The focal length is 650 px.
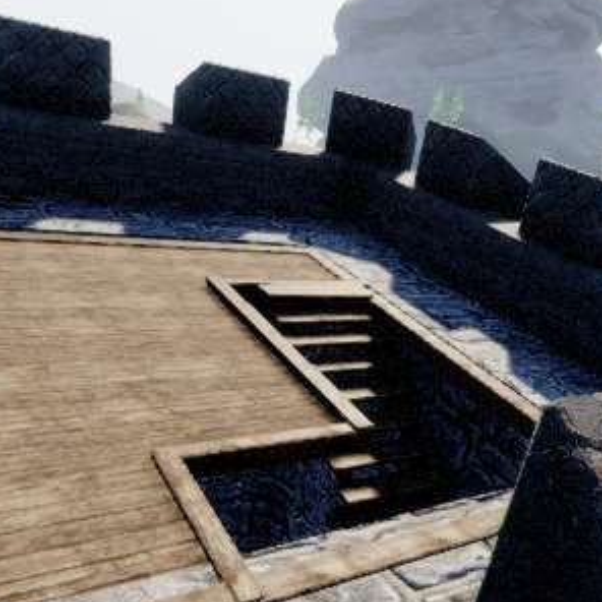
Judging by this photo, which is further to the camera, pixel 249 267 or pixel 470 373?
pixel 249 267

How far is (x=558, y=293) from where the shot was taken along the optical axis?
25.2ft

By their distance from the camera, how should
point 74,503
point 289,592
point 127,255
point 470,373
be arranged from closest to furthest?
point 289,592 < point 74,503 < point 470,373 < point 127,255

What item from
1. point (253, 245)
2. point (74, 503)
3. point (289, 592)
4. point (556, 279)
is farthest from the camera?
point (253, 245)

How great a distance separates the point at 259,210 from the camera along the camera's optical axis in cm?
1132

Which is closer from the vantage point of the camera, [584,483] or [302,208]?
[584,483]

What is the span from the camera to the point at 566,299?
7562 mm

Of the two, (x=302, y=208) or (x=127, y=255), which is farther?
(x=302, y=208)

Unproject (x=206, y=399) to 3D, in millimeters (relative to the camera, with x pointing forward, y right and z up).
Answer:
(5317, -705, -795)

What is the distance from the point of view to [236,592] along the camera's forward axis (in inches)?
130

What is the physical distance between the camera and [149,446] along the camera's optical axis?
460 cm

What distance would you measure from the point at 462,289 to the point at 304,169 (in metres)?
3.57

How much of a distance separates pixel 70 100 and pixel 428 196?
4.92m

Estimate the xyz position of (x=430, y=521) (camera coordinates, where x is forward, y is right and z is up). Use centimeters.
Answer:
(412, 86, -147)

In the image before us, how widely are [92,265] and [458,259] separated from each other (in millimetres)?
4726

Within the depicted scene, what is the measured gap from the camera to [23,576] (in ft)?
11.1

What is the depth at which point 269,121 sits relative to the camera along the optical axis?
1117cm

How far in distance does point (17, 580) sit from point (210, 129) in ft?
27.6

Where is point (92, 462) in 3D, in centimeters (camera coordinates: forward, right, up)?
(435, -128, -104)

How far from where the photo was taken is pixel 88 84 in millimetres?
10002

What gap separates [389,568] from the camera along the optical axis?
11.9 ft

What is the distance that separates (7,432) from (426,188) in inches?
296

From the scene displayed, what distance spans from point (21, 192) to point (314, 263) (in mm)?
3872
